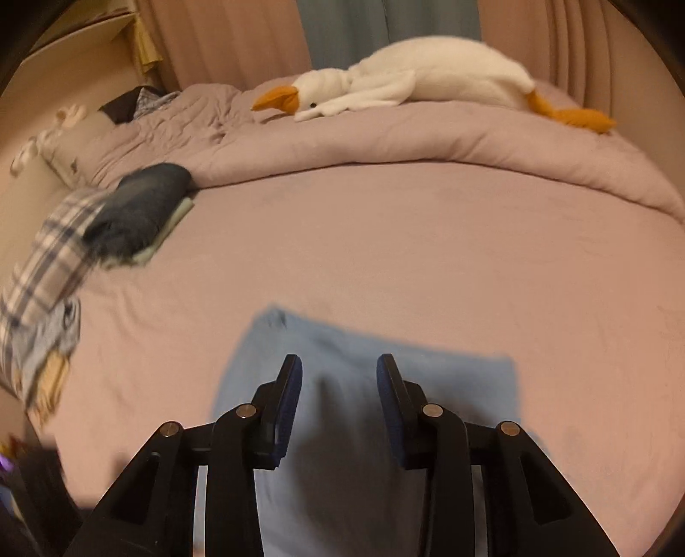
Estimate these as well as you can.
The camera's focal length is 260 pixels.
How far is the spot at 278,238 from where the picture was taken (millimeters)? The depth is 312 millimeters.
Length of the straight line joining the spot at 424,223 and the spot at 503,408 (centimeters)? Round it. Approximately 20 centimeters.
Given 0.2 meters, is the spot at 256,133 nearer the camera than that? nope
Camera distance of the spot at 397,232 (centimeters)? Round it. Somewhere near 27 centimeters.
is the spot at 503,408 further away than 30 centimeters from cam nope
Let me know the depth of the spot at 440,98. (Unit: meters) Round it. Close to 0.42 meters.
